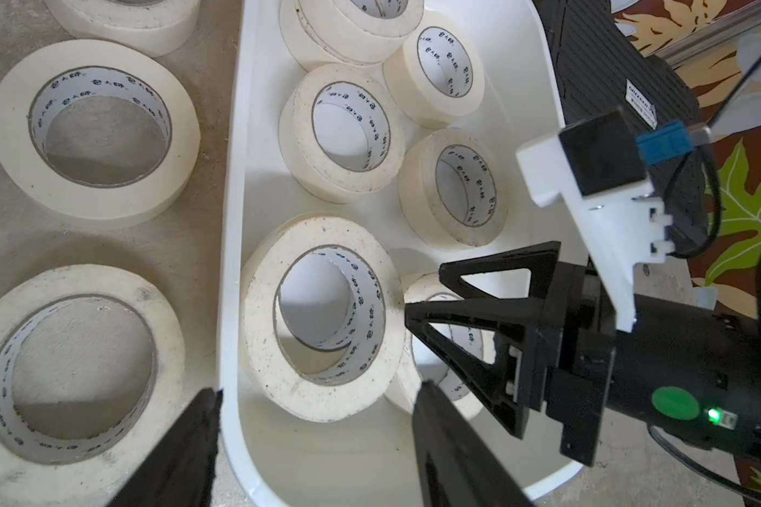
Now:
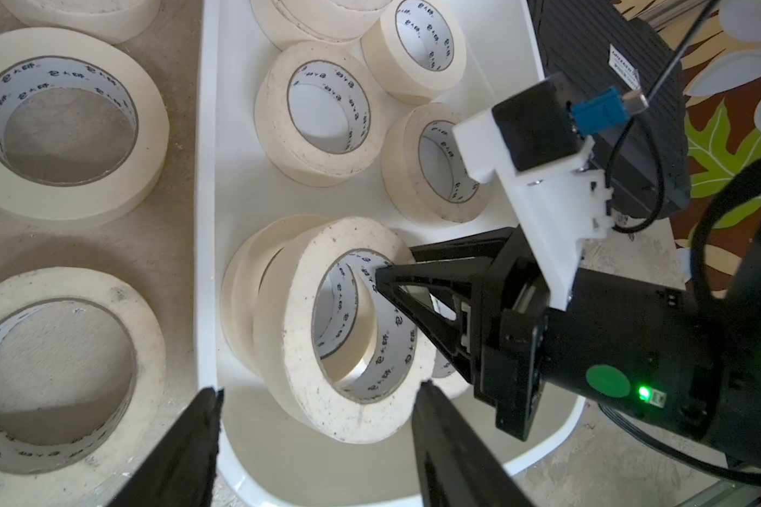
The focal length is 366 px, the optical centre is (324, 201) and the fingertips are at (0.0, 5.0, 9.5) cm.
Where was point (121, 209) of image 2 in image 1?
[150, 213]
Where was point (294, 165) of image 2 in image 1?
[315, 180]
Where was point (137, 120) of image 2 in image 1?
[170, 129]
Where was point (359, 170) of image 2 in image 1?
[377, 188]
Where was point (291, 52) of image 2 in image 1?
[317, 73]
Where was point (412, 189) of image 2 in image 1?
[429, 210]
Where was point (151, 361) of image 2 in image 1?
[171, 362]
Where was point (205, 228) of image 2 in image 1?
[232, 234]
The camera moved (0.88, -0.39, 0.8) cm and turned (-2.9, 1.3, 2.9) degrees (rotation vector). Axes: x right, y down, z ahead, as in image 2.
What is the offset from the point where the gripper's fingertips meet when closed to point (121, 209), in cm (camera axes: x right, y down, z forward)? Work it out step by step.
In image 1: (150, 213)
Lens distortion: small
With the camera's turn undone = (150, 213) rotated by (2.9, -1.3, -2.9) degrees = (140, 204)
Disparity in x = 140 - 121 = 19 px
Pixels from centre = 140 - 324 = -184 px
Depth = (focal length × move right - pixels from centre × move ahead) / disparity = (366 × 0.88 - (-184) × 0.8) / 19 = (322.08 - (-147.2)) / 19 = 469.28 / 19 = 24.7 cm
Right of the camera = (x - centre x) × depth / focal length = (121 - 324) × 24.7 / 366 = -13.7 cm
Down from the camera = (y - centre y) × depth / focal length = (209 - 201) × 24.7 / 366 = 0.5 cm
Offset = (right, down, depth) - fingertips = (-13.7, 0.5, 24.7) - (0.0, 5.0, 9.5) = (-13.7, -4.5, 15.2) cm
If I closed now, would that point be between the fingertips? no
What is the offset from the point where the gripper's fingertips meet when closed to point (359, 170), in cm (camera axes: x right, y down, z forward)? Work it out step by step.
In image 1: (377, 188)
Lens distortion: small
With the camera's turn undone = (377, 188) rotated by (2.9, -1.3, -2.9) degrees = (368, 167)
Disparity in x = 368 - 359 = 9 px, too small to triangulate
Depth by eye ≈ 30.9 cm
Right of the camera = (x - centre x) × depth / focal length = (359 - 324) × 30.9 / 366 = 3.0 cm
Down from the camera = (y - centre y) × depth / focal length = (170 - 201) × 30.9 / 366 = -2.6 cm
Offset = (right, down, depth) - fingertips = (3.0, -2.6, 30.9) - (0.0, 5.0, 9.5) = (3.0, -7.6, 21.4) cm
If I closed now, would that point be between the fingertips? no
